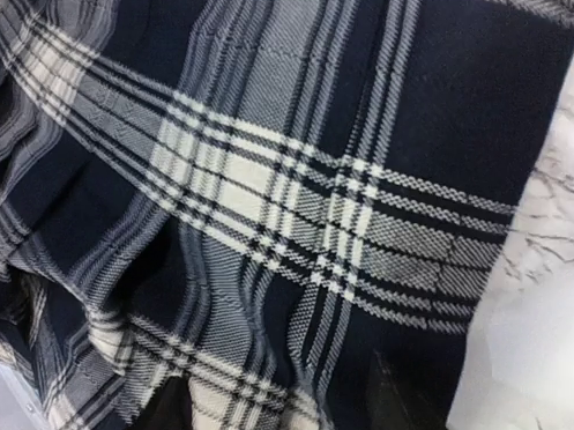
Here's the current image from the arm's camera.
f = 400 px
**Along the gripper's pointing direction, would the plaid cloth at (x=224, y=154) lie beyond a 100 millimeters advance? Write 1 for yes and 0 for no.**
0

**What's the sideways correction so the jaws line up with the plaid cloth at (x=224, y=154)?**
The lateral shift required before the jaws line up with the plaid cloth at (x=224, y=154) is 15 millimeters left.

